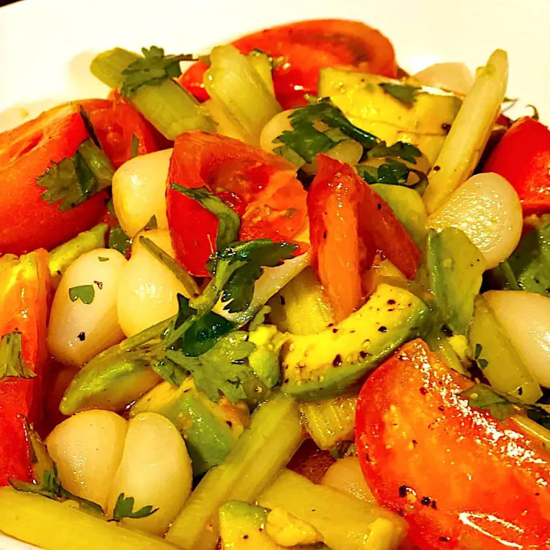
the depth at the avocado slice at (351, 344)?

approx. 19.8 cm

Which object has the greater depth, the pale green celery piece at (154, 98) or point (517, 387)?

the pale green celery piece at (154, 98)

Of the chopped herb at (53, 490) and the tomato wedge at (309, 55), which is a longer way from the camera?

the tomato wedge

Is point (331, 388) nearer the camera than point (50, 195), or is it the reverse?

point (331, 388)

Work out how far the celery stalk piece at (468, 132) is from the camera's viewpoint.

approx. 23.0 cm

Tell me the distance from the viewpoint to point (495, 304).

approx. 21.3 cm

